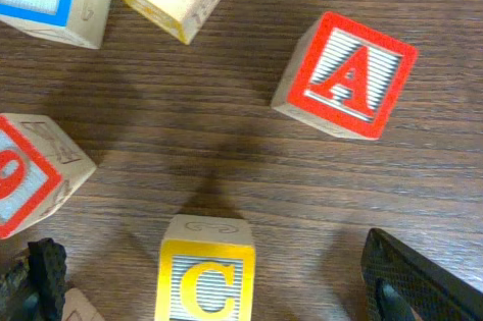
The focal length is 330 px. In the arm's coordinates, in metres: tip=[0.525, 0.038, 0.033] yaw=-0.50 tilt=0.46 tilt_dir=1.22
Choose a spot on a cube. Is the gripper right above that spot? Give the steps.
Cube: at (207, 255)
Spot straight below the gripper: (200, 247)
Error right in the picture ≈ 0.002 m
Error up in the picture ≈ -0.002 m
Picture right, in the arm's axes = (cos(yaw), sin(yaw)) = (cos(-0.50), sin(-0.50)) = (0.878, -0.479)
Picture up, in the arm's axes = (-sin(yaw), cos(yaw)) = (0.479, 0.878)
Move = error right · picture right + error up · picture up = 0.002 · (0.878, -0.479) + (-0.002) · (0.479, 0.878) = (0.001, -0.003) m
Goal = tip + move = (0.525, 0.038) + (0.001, -0.003) = (0.526, 0.035) m
Distance to move = √(0.001² + (-0.003)²) = 0.003 m
Lined up (within 0.02 m)? 0.003 < 0.02, so yes
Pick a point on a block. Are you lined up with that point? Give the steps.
Block: at (21, 167)
Spot straight below the gripper: (200, 247)
Error right in the picture ≈ -0.057 m
Error up in the picture ≈ 0.023 m
Picture right, in the arm's axes = (cos(yaw), sin(yaw)) = (cos(-0.50), sin(-0.50)) = (0.878, -0.479)
Picture up, in the arm's axes = (-sin(yaw), cos(yaw)) = (0.479, 0.878)
Move = error right · picture right + error up · picture up = -0.057 · (0.878, -0.479) + 0.023 · (0.479, 0.878) = (-0.039, 0.047) m
Goal = tip + move = (0.525, 0.038) + (-0.039, 0.047) = (0.486, 0.085) m
Distance to move = √((-0.039)² + 0.047²) = 0.061 m
Lined up (within 0.02 m)? 0.061 ≥ 0.02, so no
